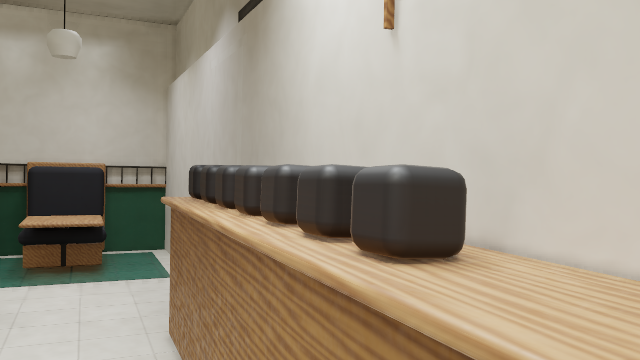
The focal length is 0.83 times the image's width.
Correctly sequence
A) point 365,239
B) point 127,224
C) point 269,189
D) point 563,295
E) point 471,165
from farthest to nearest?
point 127,224
point 269,189
point 471,165
point 365,239
point 563,295

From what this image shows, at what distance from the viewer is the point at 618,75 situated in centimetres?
130.5

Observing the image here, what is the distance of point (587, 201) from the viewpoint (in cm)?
138.2

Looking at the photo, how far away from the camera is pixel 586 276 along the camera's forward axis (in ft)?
4.248

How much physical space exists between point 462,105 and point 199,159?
15.039 ft

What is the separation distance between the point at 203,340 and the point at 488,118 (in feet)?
6.804

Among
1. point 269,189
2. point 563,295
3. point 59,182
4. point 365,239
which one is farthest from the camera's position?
point 59,182

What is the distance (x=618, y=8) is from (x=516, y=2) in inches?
14.13

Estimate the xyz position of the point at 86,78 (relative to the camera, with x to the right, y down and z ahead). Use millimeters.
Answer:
(-3512, -1527, 7987)

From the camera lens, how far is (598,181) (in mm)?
1353

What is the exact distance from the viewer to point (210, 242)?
2863mm

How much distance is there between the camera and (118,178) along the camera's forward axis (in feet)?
26.933

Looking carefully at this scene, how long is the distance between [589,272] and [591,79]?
1.628ft

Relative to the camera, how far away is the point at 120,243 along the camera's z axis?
8238 millimetres

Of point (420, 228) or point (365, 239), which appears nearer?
point (420, 228)

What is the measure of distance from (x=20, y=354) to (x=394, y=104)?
3.228 meters

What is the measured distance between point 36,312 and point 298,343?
13.212 ft

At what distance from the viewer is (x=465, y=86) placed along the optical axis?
1.830 m

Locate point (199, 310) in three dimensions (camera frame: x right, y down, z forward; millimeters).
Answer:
(-706, 765, 3111)

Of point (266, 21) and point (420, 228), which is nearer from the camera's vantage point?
point (420, 228)

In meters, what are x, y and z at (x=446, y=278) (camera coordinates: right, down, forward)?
(0.294, 0.229, 1.234)

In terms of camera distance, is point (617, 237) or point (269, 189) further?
point (269, 189)

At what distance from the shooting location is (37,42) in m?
7.710
